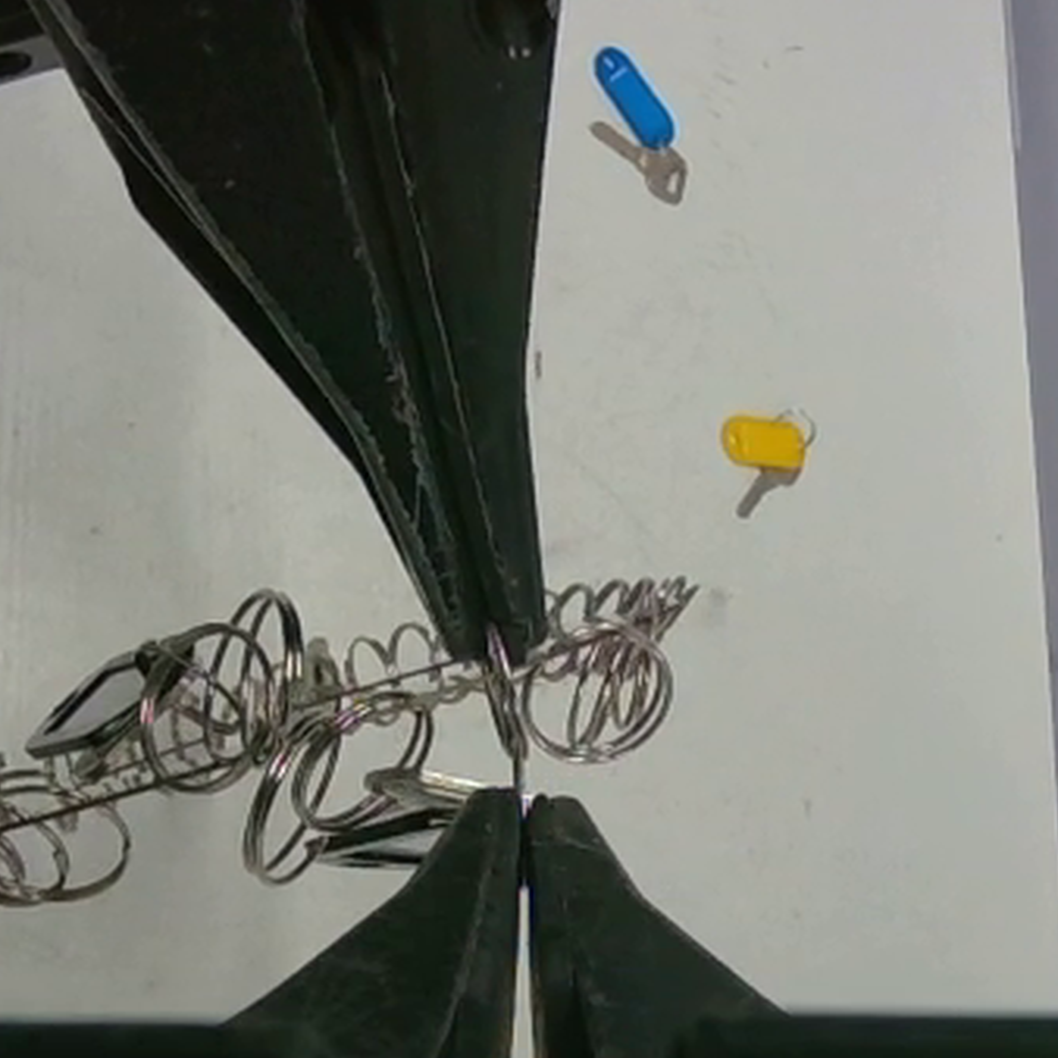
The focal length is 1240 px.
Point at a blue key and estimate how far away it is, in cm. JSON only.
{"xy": [640, 107], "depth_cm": 54.0}
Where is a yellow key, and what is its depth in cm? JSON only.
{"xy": [752, 439], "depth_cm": 56.4}
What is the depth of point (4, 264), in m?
0.369
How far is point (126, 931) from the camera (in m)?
0.369
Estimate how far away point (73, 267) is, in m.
0.382
